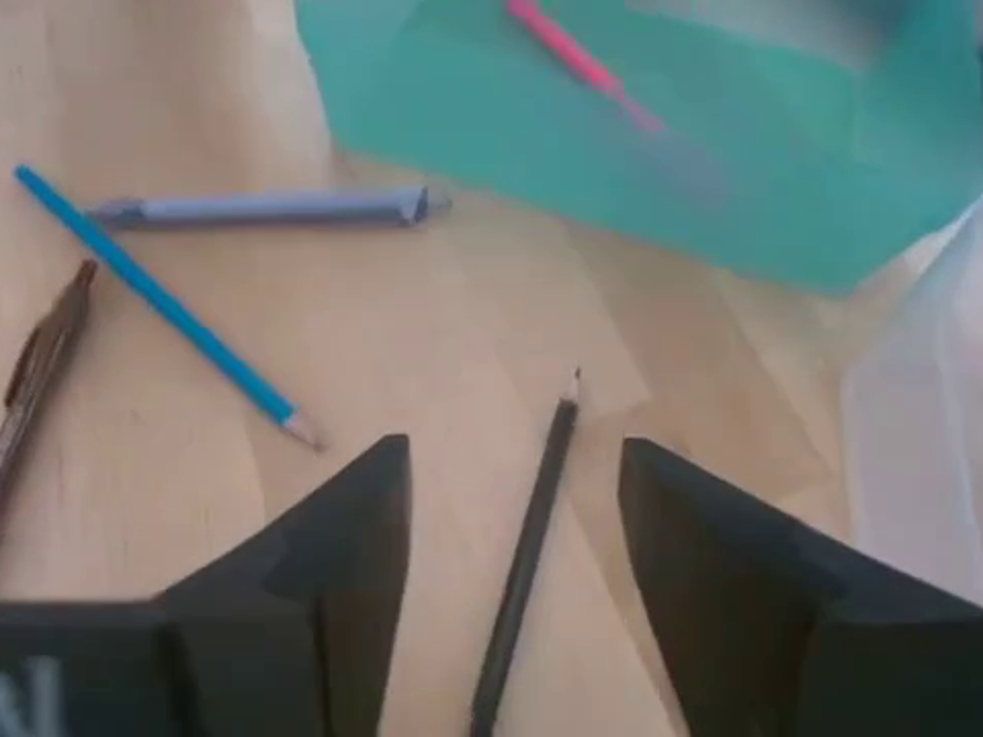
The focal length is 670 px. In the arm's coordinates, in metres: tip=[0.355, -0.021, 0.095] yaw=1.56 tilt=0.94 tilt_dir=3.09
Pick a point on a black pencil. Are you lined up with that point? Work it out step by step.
Black pencil: at (527, 553)
Going straight down, the gripper lands at: (477, 624)
Gap right in the picture ≈ 0.016 m
Gap up in the picture ≈ 0.020 m
Picture right, in the arm's axes = (cos(yaw), sin(yaw)) = (cos(1.56), sin(1.56)) = (0.011, 1.000)
Picture up, in the arm's axes = (-sin(yaw), cos(yaw)) = (-1.000, 0.011)
Move = gap right · picture right + gap up · picture up = 0.016 · (0.011, 1.000) + 0.020 · (-1.000, 0.011) = (-0.020, 0.016) m
Goal = tip + move = (0.355, -0.021) + (-0.020, 0.016) = (0.335, -0.005) m
Distance to move = √((-0.020)² + 0.016²) = 0.026 m
Lined up (within 0.02 m)? 0.026 ≥ 0.02, so no
